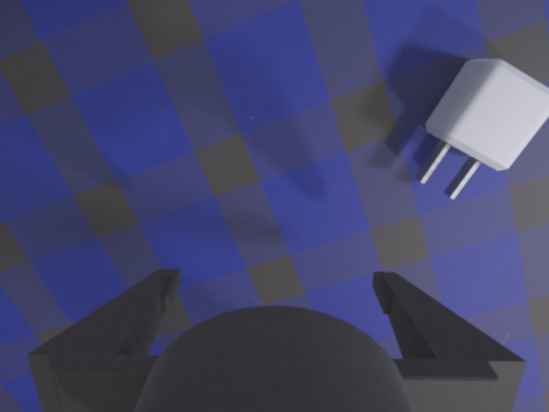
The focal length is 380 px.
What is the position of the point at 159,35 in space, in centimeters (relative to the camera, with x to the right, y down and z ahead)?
(-4.1, -6.1, 13.6)

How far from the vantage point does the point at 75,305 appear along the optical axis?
0.18m

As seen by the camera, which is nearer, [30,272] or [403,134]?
[403,134]

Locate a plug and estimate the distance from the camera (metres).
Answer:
(486, 118), 0.120 metres

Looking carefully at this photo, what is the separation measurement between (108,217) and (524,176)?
0.17 meters

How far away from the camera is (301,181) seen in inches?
6.01

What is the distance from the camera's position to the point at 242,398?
5.3 centimetres

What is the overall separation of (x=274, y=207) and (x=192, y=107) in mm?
51

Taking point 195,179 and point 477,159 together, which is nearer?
point 477,159

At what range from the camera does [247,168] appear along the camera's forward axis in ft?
0.50

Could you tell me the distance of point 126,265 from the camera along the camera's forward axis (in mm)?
170

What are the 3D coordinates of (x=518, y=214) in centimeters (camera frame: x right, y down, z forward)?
(9.8, 0.3, 15.4)

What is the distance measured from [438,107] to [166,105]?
0.10m

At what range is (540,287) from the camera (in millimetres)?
165

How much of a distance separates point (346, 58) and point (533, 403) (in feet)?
0.62

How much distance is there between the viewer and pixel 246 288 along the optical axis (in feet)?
0.56

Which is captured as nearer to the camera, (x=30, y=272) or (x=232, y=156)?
(x=232, y=156)

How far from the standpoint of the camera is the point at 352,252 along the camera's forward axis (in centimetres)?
16.3
